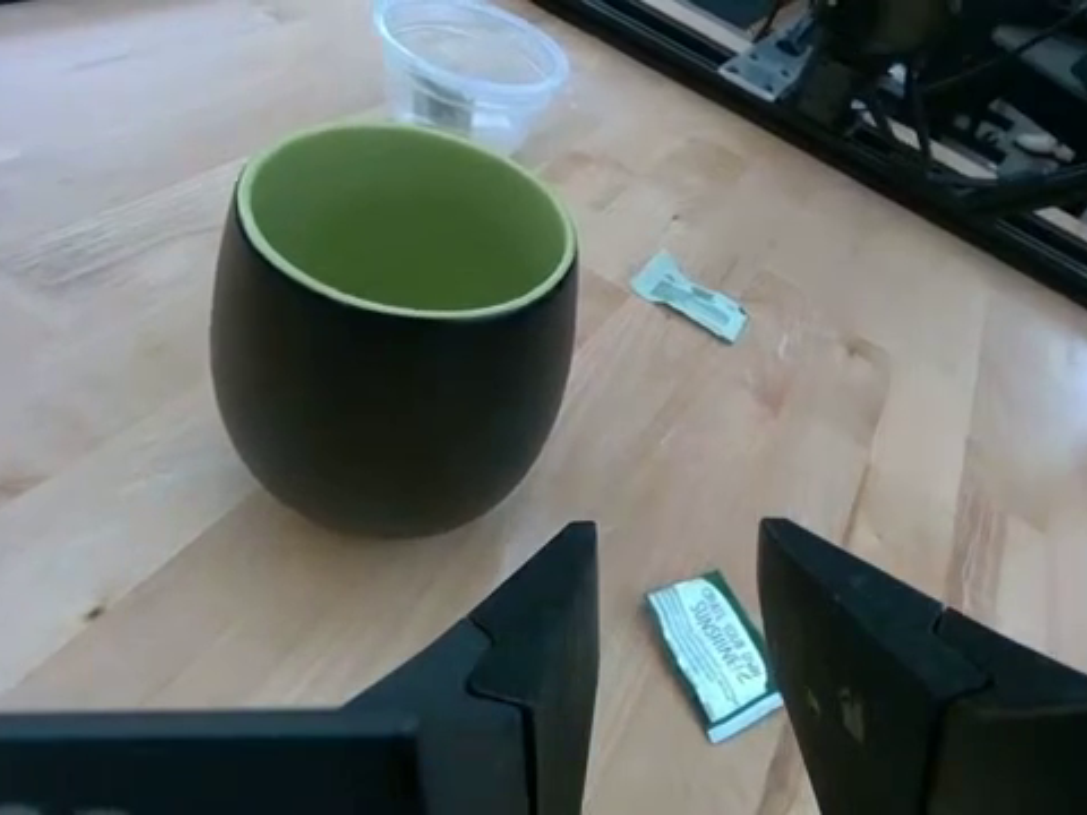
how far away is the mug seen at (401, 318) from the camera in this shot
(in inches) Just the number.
6
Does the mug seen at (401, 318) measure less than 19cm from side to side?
yep
